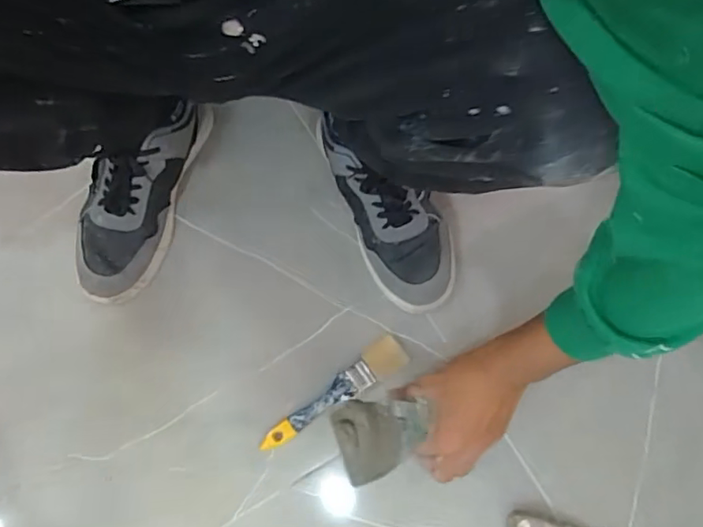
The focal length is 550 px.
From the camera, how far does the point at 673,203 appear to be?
282mm

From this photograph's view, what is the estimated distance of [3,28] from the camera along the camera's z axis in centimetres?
36.0

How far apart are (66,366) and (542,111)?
583 mm

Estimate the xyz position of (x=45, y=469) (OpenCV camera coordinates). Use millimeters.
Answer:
(-324, 218, 588)

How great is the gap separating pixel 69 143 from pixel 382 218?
321 mm

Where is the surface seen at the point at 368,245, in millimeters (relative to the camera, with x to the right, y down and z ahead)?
(19, -20, 630)

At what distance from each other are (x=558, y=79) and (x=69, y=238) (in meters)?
0.596

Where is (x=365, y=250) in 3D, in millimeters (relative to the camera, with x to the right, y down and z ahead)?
(16, -15, 644)

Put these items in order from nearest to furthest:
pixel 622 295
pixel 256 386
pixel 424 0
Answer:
pixel 424 0 < pixel 622 295 < pixel 256 386

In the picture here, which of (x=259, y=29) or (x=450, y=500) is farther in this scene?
(x=450, y=500)

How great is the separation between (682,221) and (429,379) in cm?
29.5

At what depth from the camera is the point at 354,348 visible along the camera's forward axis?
643 mm

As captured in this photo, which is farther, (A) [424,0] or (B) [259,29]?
(B) [259,29]

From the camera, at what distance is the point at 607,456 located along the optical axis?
23.86 inches

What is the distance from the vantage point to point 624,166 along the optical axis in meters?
0.280

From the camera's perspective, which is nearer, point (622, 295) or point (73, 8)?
point (622, 295)

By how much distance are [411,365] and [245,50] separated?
0.375m

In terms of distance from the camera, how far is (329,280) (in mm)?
669

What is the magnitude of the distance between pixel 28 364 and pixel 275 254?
0.304 meters

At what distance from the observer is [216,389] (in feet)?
2.079

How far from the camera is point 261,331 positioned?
659 mm

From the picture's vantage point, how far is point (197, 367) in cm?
64.2

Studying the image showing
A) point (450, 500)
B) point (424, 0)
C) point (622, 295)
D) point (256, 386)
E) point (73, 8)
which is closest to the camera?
point (424, 0)
